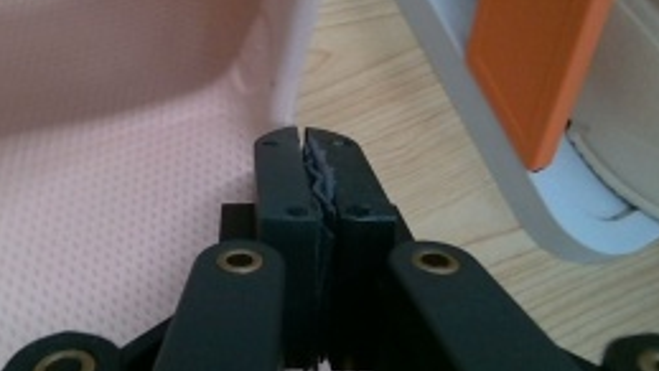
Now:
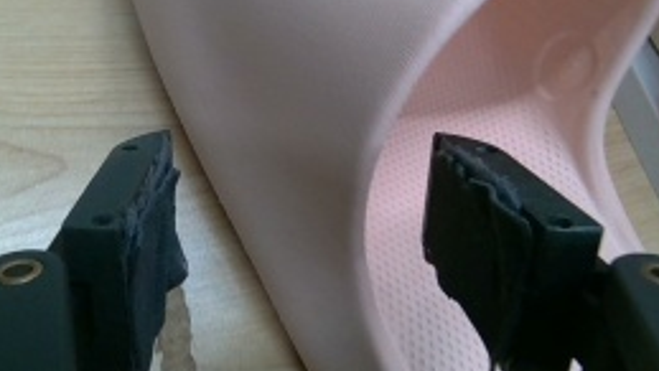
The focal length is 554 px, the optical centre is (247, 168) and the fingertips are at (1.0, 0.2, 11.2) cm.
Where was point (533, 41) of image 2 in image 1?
[214, 7]
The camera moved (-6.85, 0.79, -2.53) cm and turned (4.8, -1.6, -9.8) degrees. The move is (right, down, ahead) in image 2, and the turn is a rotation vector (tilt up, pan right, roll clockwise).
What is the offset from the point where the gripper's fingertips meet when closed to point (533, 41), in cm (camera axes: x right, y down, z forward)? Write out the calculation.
In image 1: (214, 7)
Lens distortion: small
With the camera's turn undone = (214, 7) rotated by (-4.8, 1.6, 9.8) degrees = (253, 54)
Parallax in x = 253 − 533 = -280 px
Pixels from centre = 253 − 247 = 6 px
Depth = (focal length × move right − pixels from centre × move ahead) / parallax = (554 × (-6.85) − 6 × (-2.53)) / (-280) = (-3794.9 − (-15.18)) / (-280) = -3779.72 / (-280) = 13.5 cm
Right of the camera = (x − centre x) × depth / focal length = (533 − 247) × 13.5 / 554 = 7.0 cm
Down from the camera = (y − centre y) × depth / focal length = (41 − 168) × 13.5 / 554 = -3.1 cm
From the fingertips = (right, down, depth) − fingertips = (7.0, -3.1, 13.5) − (1.0, 0.2, 11.2) = (6.0, -3.3, 2.3) cm
Is that point where the fingertips would close? no
